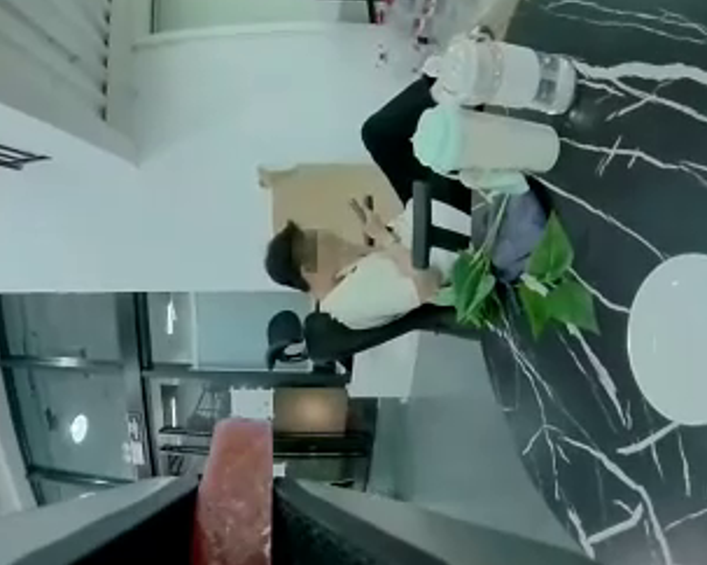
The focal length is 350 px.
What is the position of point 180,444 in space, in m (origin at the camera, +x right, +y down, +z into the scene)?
(-1.904, 1.885, 3.451)

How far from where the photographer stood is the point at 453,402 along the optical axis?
2226 mm

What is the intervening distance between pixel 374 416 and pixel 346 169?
2.60 metres

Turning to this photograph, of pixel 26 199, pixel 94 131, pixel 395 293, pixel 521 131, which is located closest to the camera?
pixel 521 131

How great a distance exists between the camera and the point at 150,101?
8.699ft

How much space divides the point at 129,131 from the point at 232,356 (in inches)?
95.87

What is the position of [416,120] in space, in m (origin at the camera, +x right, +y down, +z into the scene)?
(0.248, -0.591, 1.291)

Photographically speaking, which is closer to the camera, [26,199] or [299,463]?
[26,199]

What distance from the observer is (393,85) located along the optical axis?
3.08 metres

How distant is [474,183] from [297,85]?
2959mm

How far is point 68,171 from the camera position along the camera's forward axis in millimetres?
2534

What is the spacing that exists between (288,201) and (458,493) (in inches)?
98.17

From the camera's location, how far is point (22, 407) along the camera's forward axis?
301.6cm

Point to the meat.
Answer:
(234,538)

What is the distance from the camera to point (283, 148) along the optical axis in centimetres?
295.7

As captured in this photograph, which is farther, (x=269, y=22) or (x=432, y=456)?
(x=269, y=22)

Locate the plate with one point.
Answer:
(694,339)

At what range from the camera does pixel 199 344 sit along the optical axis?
11.050 ft

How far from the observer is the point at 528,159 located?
50.5 cm
